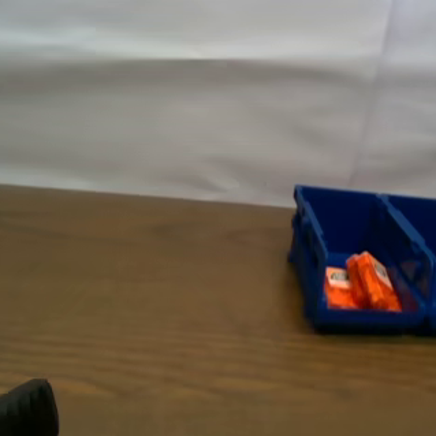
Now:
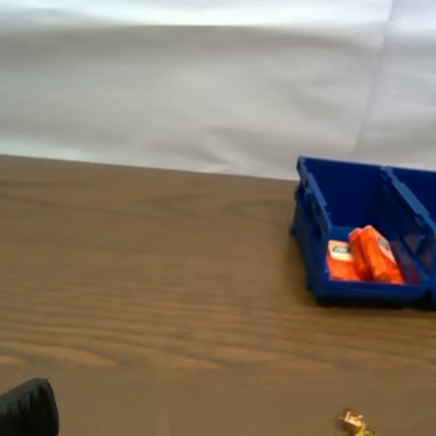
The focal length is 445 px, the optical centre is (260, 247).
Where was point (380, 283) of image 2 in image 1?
[378, 310]
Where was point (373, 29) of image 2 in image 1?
[367, 61]
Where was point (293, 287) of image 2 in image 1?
[291, 315]
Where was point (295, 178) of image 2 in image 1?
[292, 205]
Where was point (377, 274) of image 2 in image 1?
[375, 300]
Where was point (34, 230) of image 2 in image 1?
[34, 259]
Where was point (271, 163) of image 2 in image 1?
[268, 191]
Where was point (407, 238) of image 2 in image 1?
[404, 265]
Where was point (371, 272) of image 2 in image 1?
[368, 299]
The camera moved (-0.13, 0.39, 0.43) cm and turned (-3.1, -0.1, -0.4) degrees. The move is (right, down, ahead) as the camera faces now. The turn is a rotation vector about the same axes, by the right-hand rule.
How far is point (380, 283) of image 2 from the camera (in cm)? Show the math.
In image 1: (378, 310)
Lens distortion: small
With the camera's turn undone = (378, 310) rotated by (3.1, 0.1, 0.4) degrees = (378, 286)
Shift in y = 286 - 283 = 3 px, too small to triangulate
Depth ≈ 37.6 cm
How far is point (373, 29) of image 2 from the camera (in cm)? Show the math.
In image 1: (367, 61)
Lens distortion: small
With the camera's turn undone = (367, 61) rotated by (3.1, 0.1, 0.4) degrees = (372, 33)
Shift in y = 33 - 29 = 4 px, too small to triangulate
Depth ≈ 51.9 cm
